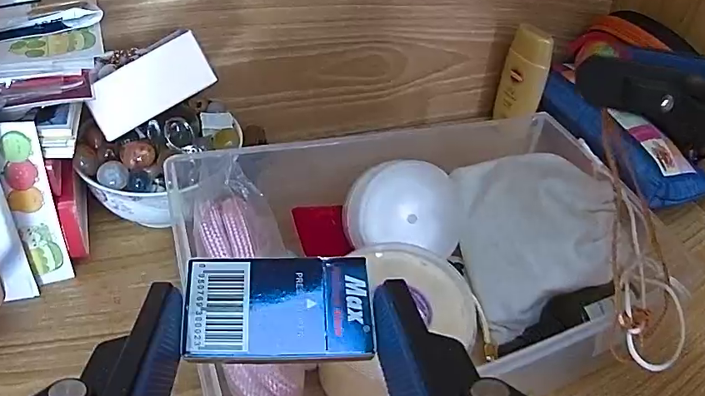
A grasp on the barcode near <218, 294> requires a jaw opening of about 0.6 inches.
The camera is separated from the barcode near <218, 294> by 4.8 inches.
